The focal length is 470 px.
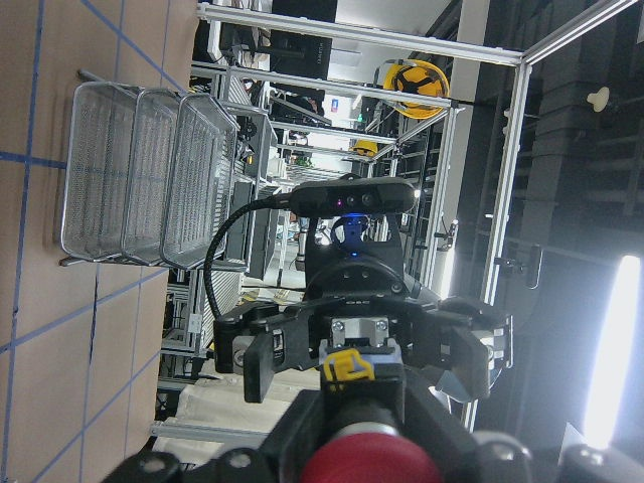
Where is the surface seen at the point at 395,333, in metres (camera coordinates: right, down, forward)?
(0.038, 0.048, 0.248)

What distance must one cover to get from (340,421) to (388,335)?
0.387ft

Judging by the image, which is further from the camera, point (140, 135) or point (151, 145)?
point (151, 145)

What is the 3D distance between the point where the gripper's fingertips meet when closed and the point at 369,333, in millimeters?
80

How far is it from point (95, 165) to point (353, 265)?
0.595 metres

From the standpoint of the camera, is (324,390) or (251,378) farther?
(251,378)

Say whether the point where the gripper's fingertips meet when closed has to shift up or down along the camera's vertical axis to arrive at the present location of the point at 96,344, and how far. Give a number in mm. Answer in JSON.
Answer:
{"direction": "down", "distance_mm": 132}

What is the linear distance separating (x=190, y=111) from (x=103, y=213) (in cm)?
23.0

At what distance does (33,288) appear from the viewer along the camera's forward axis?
63.5 centimetres

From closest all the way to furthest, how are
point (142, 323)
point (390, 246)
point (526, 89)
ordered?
point (390, 246), point (142, 323), point (526, 89)

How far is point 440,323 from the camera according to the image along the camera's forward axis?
0.232 meters

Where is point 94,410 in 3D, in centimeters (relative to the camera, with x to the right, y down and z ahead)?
(-44.7, 32.3, 90.2)

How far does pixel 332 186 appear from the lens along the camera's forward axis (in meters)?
0.297

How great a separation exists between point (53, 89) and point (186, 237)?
0.293m

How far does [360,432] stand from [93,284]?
32.21 inches

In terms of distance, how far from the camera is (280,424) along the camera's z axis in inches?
4.73

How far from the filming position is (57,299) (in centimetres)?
70.5

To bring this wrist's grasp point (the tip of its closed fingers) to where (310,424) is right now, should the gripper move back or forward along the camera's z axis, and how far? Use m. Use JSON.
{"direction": "back", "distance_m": 0.034}

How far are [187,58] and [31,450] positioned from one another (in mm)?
942

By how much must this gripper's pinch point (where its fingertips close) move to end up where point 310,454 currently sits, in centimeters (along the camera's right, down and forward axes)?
(-1.6, -0.2, -3.7)

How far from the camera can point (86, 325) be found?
81.7 cm

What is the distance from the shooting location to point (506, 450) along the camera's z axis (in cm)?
10.8

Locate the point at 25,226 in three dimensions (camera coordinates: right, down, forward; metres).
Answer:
(-0.384, -0.021, 0.598)

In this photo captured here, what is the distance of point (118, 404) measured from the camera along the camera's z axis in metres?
1.038

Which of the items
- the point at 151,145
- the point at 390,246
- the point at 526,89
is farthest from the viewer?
the point at 526,89

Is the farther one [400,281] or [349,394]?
[400,281]

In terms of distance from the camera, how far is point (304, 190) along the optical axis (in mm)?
291
